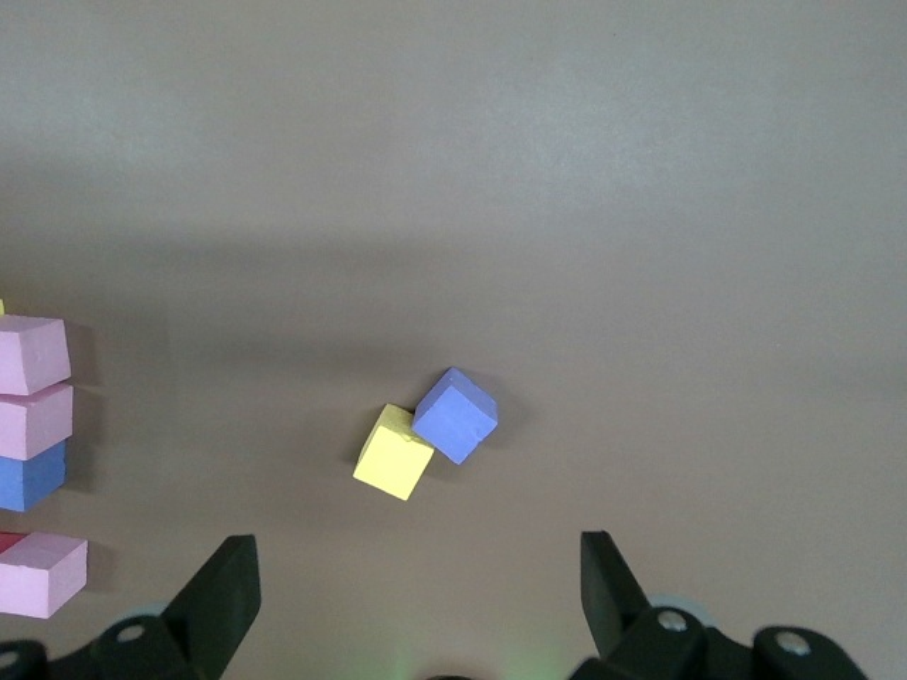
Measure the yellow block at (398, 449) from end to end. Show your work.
Real span ≈ 6.8 cm
Edges: (380, 487), (411, 424)
Span in the image = √((411 - 380)² + (487 - 424)²) = 70 px
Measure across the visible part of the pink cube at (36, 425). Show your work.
Real span ≈ 6.2 cm
Edges: (36, 393), (36, 454)
Span in the image = 454 - 393 = 61 px
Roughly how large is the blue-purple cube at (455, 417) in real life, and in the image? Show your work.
Real span ≈ 7.2 cm
Edges: (433, 443), (480, 388)
Span in the image = √((480 - 433)² + (443 - 388)²) = 72 px
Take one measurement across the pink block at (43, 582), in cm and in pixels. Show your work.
Real span ≈ 8.8 cm
Edges: (43, 534), (43, 618)
Span in the image = 618 - 534 = 84 px
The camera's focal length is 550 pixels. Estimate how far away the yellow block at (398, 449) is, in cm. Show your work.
Distance from the camera = focal length · real span / span in the image = 550 · 6.8 / 70 = 53.4 cm
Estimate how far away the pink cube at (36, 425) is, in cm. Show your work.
Distance from the camera = focal length · real span / span in the image = 550 · 6.2 / 61 = 55.9 cm
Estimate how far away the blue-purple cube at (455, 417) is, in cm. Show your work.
Distance from the camera = focal length · real span / span in the image = 550 · 7.2 / 72 = 55.0 cm
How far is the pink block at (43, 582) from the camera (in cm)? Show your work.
Distance from the camera = focal length · real span / span in the image = 550 · 8.8 / 84 = 57.6 cm
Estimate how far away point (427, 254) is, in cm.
53.2
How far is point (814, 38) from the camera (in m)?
0.471
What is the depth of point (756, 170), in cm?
50.2
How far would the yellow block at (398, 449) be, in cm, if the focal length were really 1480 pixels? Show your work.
Distance from the camera = focal length · real span / span in the image = 1480 · 6.8 / 70 = 143.8 cm
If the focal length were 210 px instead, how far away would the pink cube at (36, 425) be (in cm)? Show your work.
Distance from the camera = focal length · real span / span in the image = 210 · 6.2 / 61 = 21.3 cm
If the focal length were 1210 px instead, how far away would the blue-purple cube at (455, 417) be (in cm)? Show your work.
Distance from the camera = focal length · real span / span in the image = 1210 · 7.2 / 72 = 121.0 cm
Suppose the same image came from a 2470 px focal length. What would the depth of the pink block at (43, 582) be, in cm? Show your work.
Distance from the camera = focal length · real span / span in the image = 2470 · 8.8 / 84 = 258.8 cm
